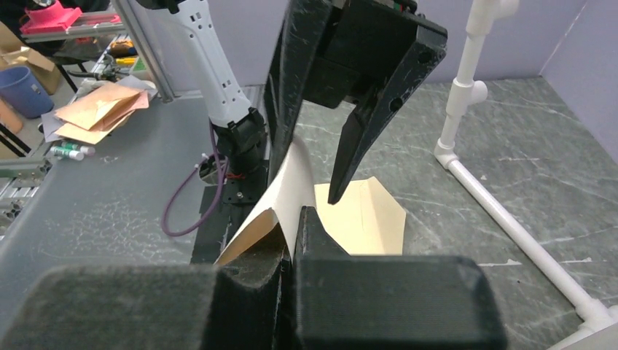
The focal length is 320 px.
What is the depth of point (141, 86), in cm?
84.8
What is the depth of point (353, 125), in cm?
23.6
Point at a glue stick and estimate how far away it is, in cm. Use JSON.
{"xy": [63, 152], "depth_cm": 72.2}
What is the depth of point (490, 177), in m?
0.626
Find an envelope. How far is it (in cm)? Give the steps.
Position in the image: (110, 98)
Endpoints: (70, 122), (134, 89)
Apparent size = √((134 − 70)² + (122 − 89)²) = 72 px
Real size ≈ 16.4 cm
Distance from the camera = focal length × real size / apparent size = 320 × 16.4 / 72 = 72.9 cm
